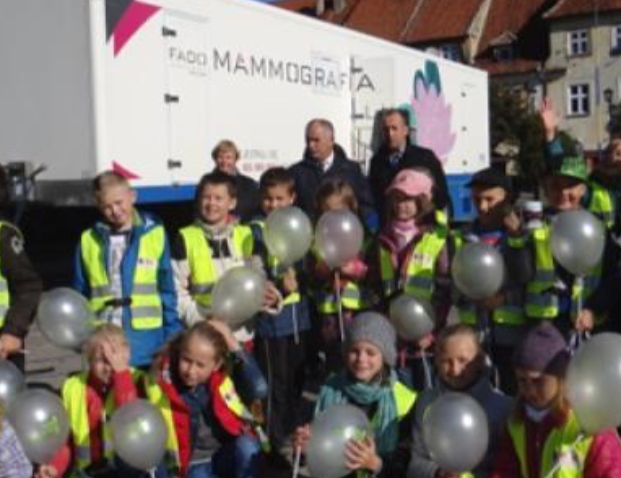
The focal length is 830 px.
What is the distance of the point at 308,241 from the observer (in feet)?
13.3

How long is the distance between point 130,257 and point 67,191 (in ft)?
12.3

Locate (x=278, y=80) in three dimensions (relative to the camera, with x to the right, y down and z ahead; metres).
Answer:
(-0.35, -1.78, 9.24)

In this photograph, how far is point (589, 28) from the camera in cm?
3705

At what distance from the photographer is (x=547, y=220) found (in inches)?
148

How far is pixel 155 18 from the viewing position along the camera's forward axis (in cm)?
755

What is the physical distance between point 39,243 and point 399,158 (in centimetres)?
663

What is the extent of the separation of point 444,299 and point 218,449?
4.18 feet

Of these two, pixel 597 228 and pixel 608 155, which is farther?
pixel 608 155

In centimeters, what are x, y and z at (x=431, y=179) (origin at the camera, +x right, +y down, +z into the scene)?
(68, -33, 459)

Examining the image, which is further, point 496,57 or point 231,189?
point 496,57

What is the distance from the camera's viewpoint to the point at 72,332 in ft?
11.8

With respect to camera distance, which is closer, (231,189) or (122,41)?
(231,189)

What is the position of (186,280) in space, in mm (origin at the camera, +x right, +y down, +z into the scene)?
(-604, 201, 4029)

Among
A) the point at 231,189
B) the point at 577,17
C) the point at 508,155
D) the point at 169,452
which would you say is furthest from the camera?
the point at 577,17

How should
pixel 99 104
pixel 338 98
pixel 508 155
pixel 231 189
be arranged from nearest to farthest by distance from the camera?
pixel 231 189 < pixel 99 104 < pixel 338 98 < pixel 508 155

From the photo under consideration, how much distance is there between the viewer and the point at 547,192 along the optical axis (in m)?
3.84

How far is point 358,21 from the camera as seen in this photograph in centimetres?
4248

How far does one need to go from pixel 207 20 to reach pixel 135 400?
18.7ft

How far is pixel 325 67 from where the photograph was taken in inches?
401

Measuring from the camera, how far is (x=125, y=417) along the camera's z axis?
3.14 metres

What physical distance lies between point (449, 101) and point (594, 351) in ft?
36.6

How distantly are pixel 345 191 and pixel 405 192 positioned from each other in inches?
16.6
